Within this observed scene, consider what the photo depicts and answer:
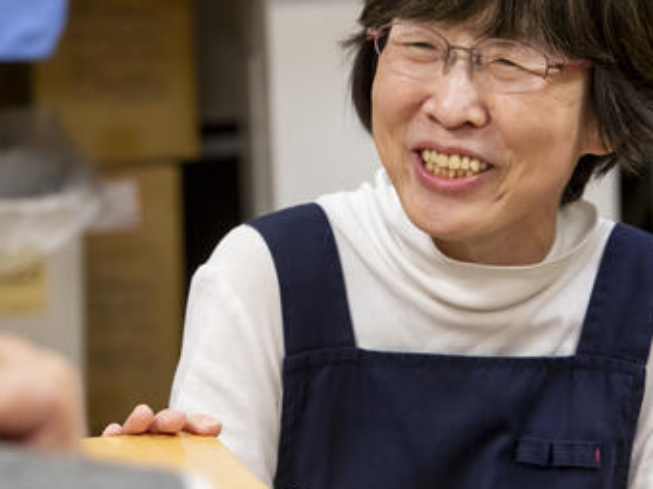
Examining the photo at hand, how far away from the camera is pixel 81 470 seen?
3.51 feet

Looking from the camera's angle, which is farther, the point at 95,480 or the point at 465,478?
the point at 465,478

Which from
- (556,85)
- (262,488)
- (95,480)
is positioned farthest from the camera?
(556,85)

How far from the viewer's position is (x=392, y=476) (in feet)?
7.85

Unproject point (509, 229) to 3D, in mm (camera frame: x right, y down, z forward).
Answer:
(151, -13, 2447)

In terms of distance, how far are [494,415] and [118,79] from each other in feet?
8.71

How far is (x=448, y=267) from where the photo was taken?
2417 mm

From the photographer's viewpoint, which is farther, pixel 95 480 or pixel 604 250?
pixel 604 250

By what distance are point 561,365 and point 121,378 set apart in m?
2.83

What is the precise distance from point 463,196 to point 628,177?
118 inches

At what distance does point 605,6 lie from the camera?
2271 millimetres

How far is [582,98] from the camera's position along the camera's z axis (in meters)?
2.38

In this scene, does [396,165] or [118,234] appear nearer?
[396,165]

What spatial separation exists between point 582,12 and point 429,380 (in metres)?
0.34

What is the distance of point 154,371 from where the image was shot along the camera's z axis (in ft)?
17.0

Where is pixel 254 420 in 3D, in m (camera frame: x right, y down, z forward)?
(-0.06, 0.14, 2.38)

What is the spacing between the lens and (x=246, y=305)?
2.40 m

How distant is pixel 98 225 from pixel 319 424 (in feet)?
8.69

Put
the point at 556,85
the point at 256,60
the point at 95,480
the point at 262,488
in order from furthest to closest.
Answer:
the point at 256,60, the point at 556,85, the point at 262,488, the point at 95,480

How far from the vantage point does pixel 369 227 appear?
249cm

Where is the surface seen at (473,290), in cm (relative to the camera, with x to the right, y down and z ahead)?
(12, 4, 241)

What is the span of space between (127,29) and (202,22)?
948 mm

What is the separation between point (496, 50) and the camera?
7.57 feet
